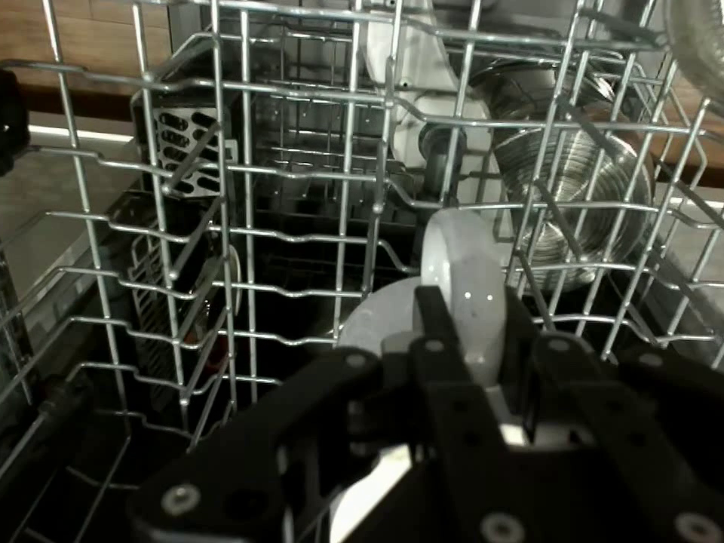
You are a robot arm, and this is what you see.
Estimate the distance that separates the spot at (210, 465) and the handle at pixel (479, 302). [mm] Roughly 90 mm in a straight line.
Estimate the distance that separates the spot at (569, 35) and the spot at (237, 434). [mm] Roughly 246 mm in a straight line.
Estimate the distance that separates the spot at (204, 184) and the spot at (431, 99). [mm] Roughly 298 mm in a straight line.
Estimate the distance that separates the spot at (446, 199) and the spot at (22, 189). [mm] Roughly 522 mm in a straight line.
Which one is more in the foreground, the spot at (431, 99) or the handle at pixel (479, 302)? The closer one is the handle at pixel (479, 302).
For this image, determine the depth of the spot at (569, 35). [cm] About 26.1 cm from the camera.
